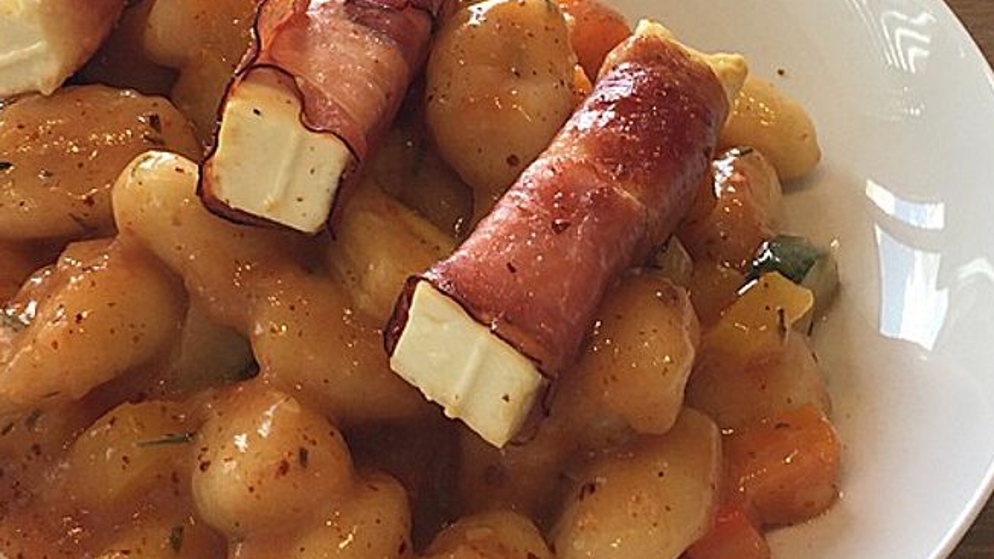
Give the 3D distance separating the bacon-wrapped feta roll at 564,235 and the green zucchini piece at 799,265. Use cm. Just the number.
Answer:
8.0
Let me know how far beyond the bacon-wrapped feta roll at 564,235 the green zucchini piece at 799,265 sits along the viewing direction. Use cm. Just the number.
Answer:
6.4
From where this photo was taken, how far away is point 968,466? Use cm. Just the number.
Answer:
39.7
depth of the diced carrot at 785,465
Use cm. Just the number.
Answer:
40.3
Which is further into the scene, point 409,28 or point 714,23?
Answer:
point 714,23
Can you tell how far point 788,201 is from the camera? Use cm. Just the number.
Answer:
46.3
